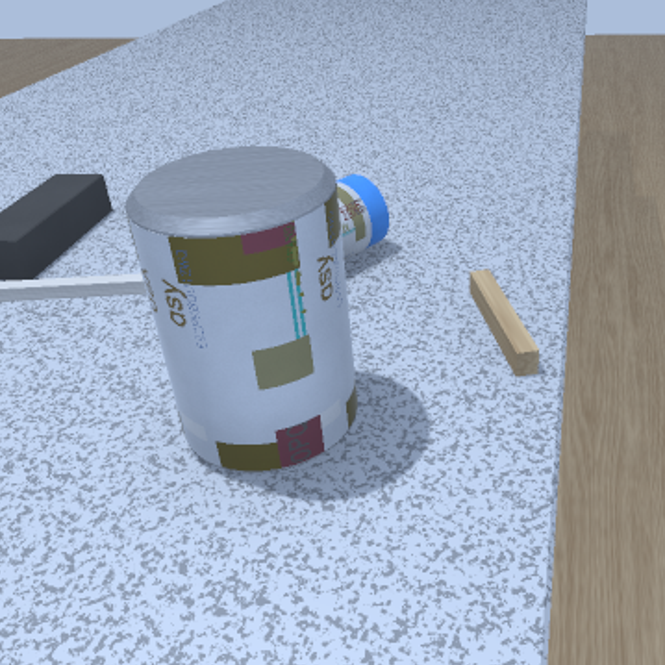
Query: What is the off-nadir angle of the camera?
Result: 57°.
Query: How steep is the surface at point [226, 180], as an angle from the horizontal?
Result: 0°.
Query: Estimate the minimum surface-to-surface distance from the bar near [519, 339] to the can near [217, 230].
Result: 7 cm.
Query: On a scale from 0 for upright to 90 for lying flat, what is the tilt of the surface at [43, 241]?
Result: 0°.
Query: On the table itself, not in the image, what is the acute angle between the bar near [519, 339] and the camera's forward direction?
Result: 3°.
